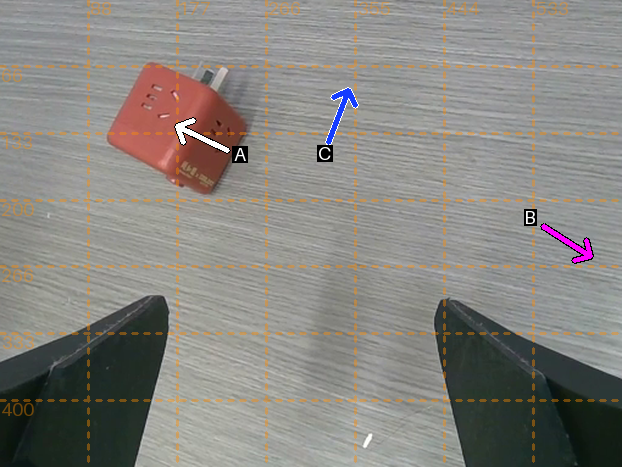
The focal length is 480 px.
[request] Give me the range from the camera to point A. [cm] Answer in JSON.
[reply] {"value_cm": 27.7}
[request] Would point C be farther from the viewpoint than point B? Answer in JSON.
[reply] {"value": true}
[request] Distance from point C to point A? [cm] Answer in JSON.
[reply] {"value_cm": 11.2}
